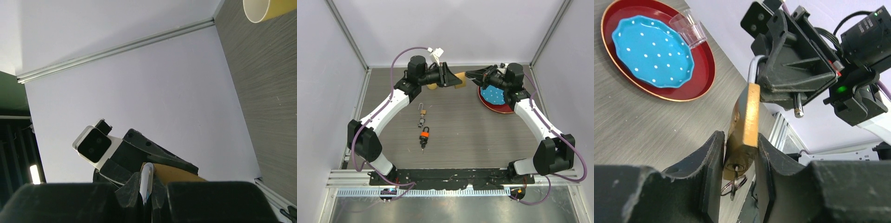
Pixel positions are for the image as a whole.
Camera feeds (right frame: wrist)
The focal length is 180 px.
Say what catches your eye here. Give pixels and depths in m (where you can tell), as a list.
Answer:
- steel shackle (752, 70): 0.152 m
- clear glass tumbler (689, 29)
- blue dotted plate (652, 51): 0.460 m
- key (733, 184)
- red plate (703, 70): 0.584 m

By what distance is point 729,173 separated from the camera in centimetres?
13.5

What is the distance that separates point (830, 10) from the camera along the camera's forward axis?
0.534 metres

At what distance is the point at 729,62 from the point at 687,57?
0.207 m

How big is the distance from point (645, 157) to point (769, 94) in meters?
0.348

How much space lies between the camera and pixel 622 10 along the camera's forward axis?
45.0cm

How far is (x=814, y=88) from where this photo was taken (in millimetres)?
174

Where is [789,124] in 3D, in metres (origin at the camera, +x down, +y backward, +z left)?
(0.056, -0.873, -0.223)

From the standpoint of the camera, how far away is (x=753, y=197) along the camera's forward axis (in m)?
0.562

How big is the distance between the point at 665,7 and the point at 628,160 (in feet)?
1.431

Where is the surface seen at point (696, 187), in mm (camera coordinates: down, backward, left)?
(24, -58, 15)

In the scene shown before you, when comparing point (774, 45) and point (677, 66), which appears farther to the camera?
point (677, 66)

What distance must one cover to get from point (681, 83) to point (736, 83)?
25.8cm

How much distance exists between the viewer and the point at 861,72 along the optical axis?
0.253 metres

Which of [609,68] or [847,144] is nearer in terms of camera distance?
[609,68]

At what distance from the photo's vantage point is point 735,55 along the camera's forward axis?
709 millimetres

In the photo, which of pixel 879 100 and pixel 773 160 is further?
pixel 879 100

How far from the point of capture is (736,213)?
1.646 ft
